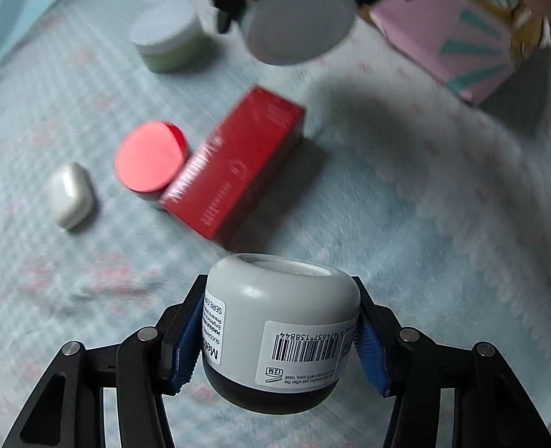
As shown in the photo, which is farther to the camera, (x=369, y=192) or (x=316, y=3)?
(x=369, y=192)

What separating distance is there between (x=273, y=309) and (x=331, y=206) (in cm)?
12.8

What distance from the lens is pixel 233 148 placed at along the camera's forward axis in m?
0.161

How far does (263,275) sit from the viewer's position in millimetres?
80

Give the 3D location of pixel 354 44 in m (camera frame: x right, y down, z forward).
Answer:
(0.076, -0.172, 0.218)

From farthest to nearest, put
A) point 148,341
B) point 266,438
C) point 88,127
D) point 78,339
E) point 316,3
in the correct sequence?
1. point 88,127
2. point 78,339
3. point 266,438
4. point 316,3
5. point 148,341

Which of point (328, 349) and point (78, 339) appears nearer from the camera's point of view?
point (328, 349)

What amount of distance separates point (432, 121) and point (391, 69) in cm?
6.4

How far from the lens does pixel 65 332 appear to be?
0.176 m

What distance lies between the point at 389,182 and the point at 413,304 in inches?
3.57

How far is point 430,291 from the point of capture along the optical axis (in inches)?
6.77

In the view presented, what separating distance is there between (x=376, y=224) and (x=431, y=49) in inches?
7.03

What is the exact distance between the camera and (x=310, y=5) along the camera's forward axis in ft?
0.350

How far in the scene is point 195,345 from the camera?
0.085 meters

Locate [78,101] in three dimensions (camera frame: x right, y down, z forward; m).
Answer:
(-0.212, -0.128, 0.219)

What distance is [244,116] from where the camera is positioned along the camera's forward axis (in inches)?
6.47

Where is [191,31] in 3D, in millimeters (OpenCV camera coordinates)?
(-76, -170, 194)

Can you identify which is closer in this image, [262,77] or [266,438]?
[266,438]

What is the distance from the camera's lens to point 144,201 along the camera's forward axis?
196 mm

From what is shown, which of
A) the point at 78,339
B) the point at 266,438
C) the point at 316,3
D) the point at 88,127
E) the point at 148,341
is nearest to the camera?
the point at 148,341

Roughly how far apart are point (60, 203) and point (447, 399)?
1.155 feet

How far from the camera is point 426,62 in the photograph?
0.204 m

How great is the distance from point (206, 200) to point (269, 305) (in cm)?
9.7
